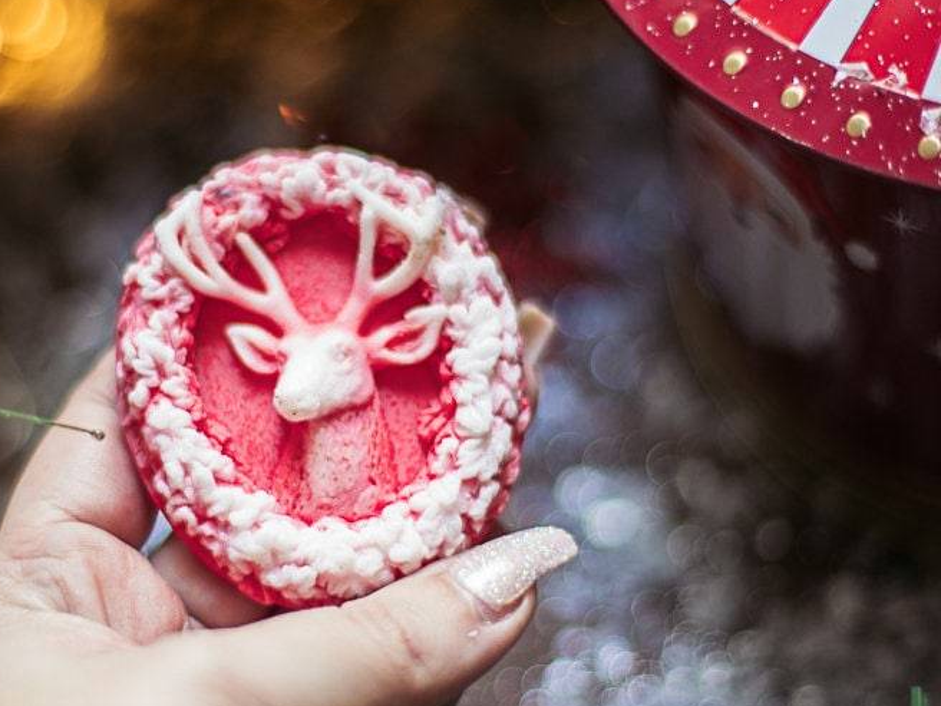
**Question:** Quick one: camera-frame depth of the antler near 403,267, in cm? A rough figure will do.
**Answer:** around 34 cm

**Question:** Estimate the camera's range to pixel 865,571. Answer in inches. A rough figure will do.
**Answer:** around 16 in

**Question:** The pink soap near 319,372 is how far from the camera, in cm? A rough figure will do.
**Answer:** around 33 cm

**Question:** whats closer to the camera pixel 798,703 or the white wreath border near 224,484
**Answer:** the white wreath border near 224,484

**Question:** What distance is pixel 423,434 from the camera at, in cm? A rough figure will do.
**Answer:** around 34 cm

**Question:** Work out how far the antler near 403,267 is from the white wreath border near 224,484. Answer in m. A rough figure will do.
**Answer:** around 0.05 m

